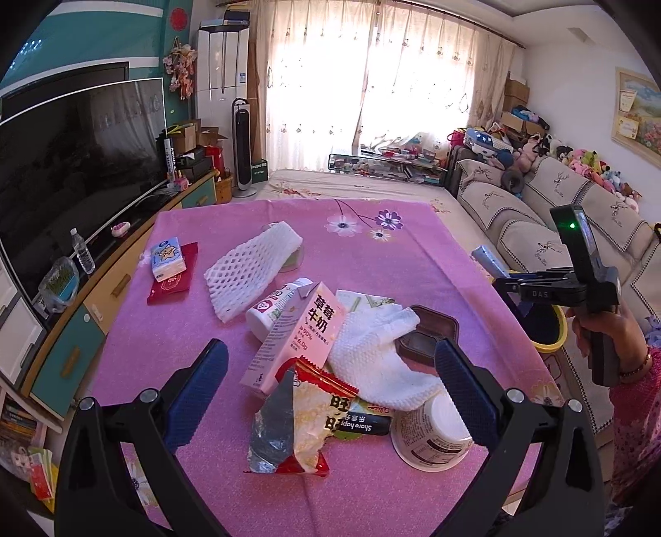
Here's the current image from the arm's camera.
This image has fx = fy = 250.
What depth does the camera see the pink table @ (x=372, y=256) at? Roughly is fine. About 42 cm from the camera.
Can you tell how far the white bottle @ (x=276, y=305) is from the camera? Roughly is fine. Close to 26 cm.
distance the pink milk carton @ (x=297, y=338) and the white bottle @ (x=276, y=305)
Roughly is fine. 6 cm
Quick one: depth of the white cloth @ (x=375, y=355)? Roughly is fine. Somewhere near 23 cm.
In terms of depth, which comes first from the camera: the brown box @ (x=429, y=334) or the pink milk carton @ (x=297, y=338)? the pink milk carton
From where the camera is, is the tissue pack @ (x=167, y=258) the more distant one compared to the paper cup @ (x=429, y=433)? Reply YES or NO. YES
